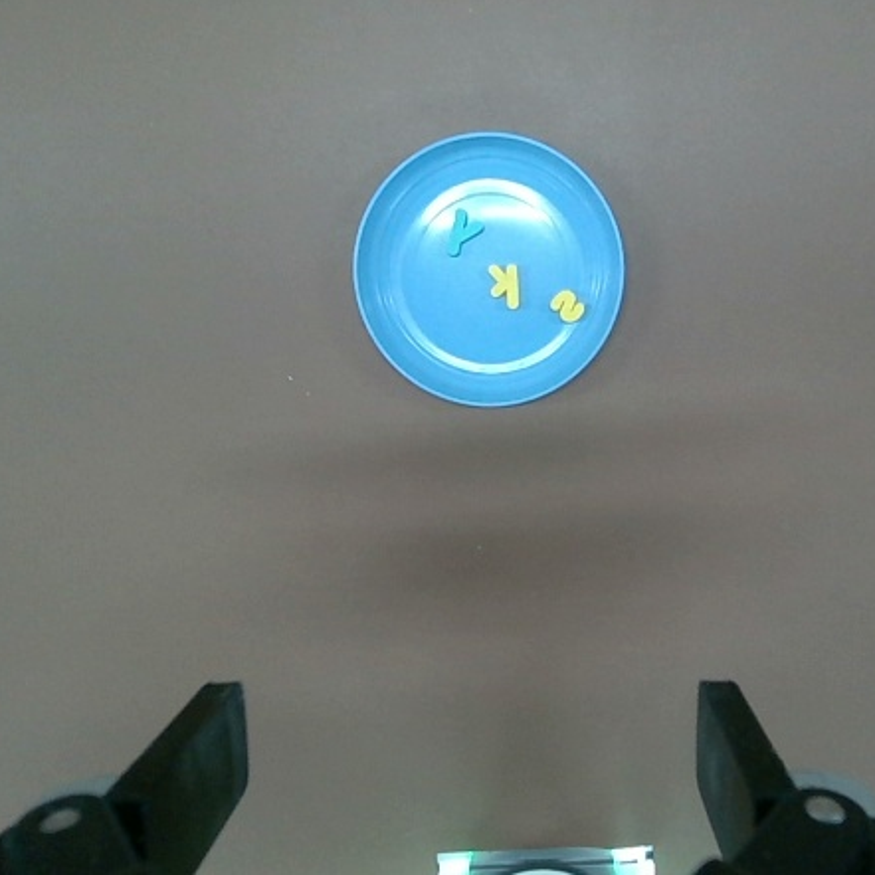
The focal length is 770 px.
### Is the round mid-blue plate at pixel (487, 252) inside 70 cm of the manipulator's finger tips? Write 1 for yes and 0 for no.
1

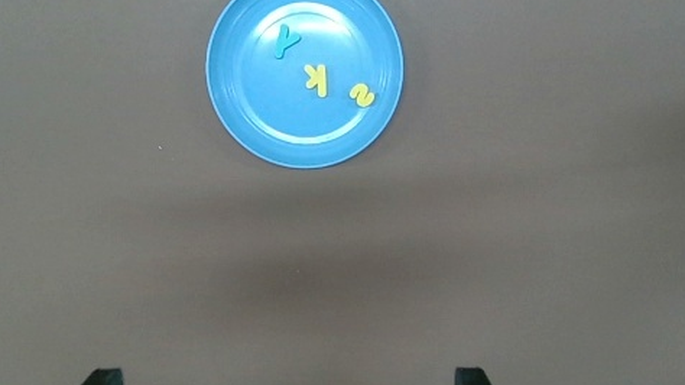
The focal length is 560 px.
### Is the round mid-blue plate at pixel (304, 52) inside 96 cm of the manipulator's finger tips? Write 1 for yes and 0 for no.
1

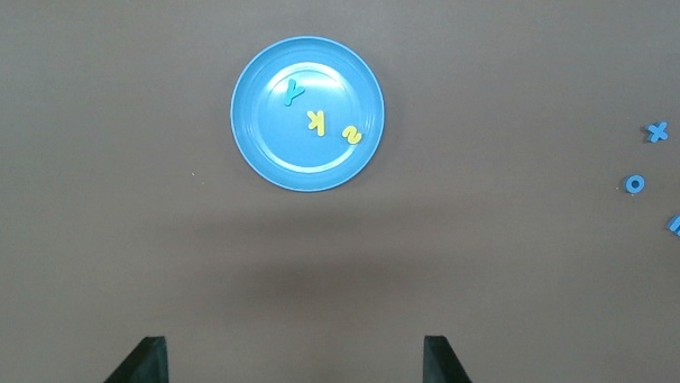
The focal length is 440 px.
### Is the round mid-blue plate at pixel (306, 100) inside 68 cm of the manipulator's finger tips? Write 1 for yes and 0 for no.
1

